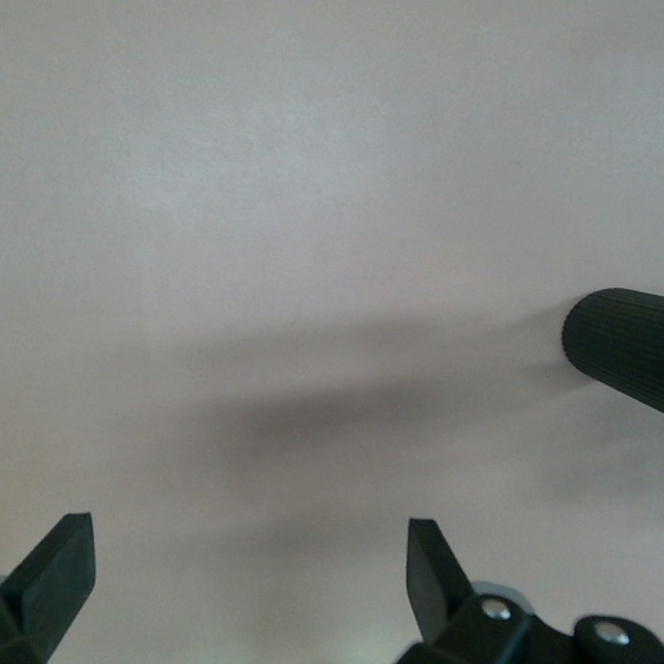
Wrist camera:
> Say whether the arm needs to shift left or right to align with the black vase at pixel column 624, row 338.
Right.
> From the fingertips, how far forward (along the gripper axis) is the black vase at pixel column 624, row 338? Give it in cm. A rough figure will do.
28 centimeters.
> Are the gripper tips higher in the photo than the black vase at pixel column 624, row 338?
No.
